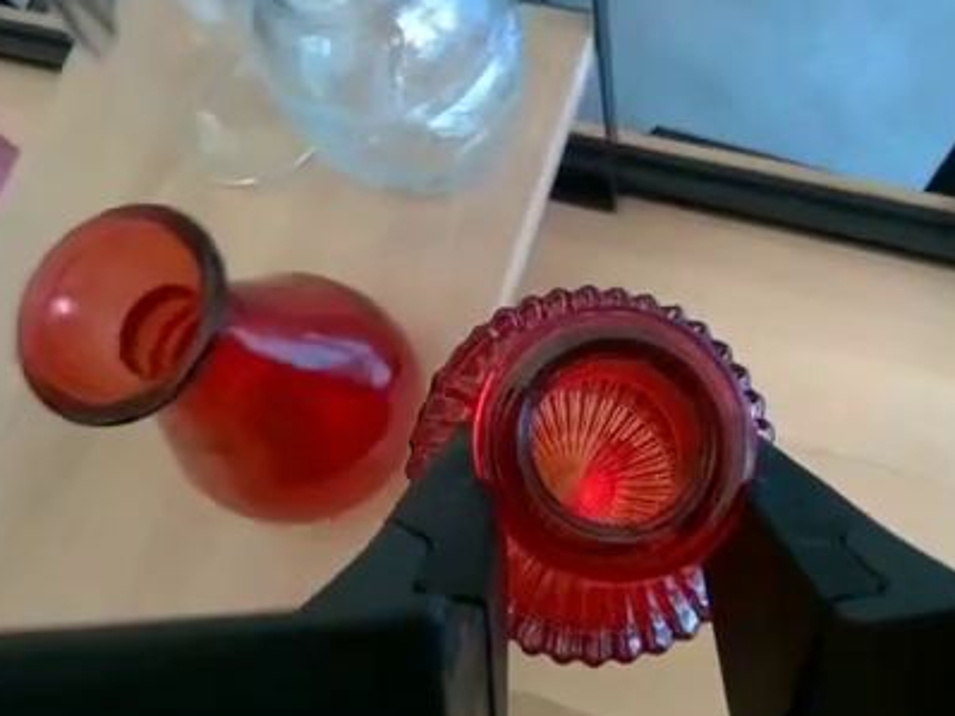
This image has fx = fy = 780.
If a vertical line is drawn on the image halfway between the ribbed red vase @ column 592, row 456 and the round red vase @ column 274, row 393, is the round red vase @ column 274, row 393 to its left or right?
Left
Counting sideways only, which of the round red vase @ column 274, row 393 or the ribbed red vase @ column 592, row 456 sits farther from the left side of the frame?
The ribbed red vase
